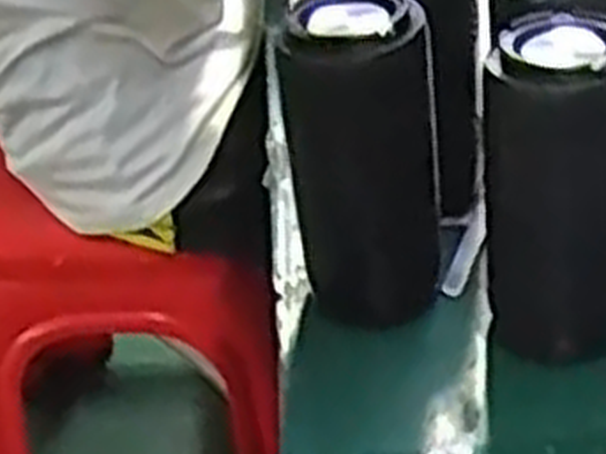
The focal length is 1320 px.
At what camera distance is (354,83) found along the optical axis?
524 mm

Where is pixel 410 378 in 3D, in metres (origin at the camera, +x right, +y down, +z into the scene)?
(0.047, 0.067, 0.576)

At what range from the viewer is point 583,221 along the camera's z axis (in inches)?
21.36

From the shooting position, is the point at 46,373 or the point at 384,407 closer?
the point at 384,407

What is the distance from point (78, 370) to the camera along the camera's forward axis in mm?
1485

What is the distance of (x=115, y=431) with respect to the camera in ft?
4.818

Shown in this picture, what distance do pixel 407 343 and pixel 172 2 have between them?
0.459 meters

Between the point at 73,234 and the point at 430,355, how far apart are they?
516mm

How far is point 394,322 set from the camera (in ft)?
1.933

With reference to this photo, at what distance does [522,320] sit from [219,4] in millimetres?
492

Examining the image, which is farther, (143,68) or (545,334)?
(143,68)

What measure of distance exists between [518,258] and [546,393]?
0.077m

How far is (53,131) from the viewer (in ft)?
3.277

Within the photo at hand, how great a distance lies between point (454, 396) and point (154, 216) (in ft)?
1.575

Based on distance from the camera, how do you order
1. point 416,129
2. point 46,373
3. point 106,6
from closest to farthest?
point 416,129 → point 106,6 → point 46,373

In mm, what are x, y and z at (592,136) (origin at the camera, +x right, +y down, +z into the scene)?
(113, -35, 511)

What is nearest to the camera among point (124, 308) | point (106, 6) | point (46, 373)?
point (106, 6)

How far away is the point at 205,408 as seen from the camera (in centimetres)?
143.2

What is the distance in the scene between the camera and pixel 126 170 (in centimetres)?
100.6

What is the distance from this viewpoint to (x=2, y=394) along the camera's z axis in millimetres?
1116

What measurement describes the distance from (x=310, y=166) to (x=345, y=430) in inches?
4.40

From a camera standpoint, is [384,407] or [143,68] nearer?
[384,407]

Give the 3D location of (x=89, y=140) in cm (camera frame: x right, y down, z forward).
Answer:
(-15.5, -6.3, 99.7)
